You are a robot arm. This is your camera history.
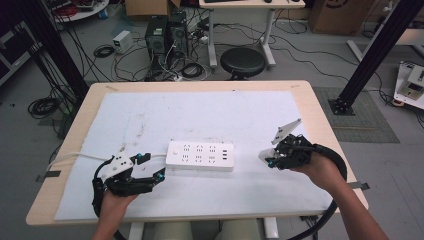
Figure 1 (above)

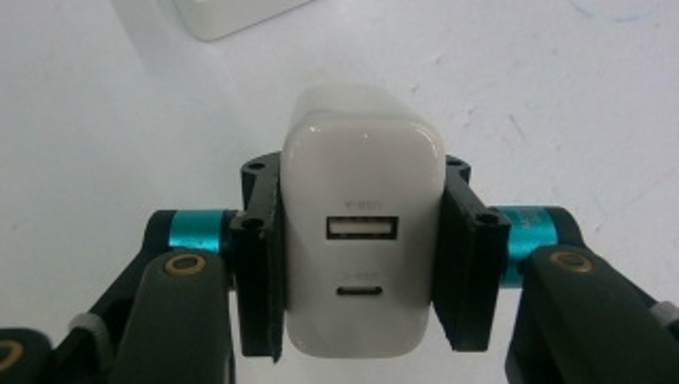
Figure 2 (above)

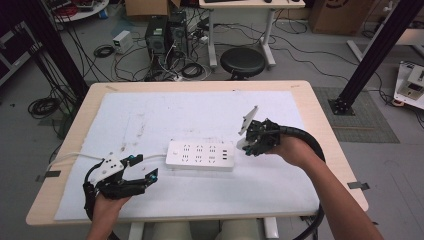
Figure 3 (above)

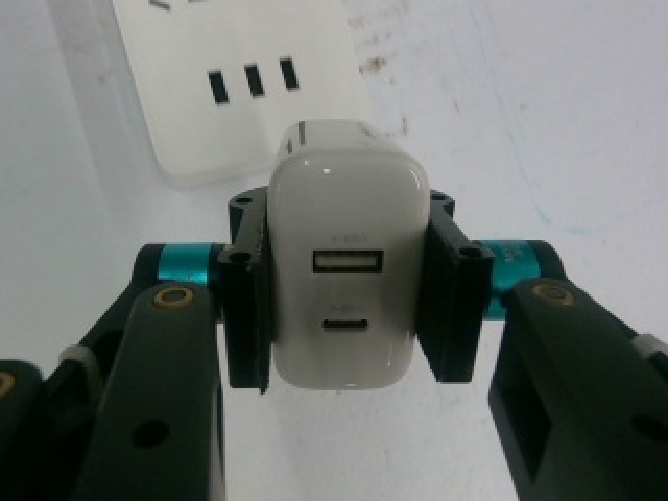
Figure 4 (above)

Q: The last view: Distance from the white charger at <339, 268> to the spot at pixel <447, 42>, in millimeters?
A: 180
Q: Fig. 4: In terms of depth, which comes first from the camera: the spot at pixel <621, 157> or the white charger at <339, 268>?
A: white charger at <339, 268>
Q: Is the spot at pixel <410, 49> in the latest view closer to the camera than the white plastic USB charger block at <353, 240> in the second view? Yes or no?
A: no
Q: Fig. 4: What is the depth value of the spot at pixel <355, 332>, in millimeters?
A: 103
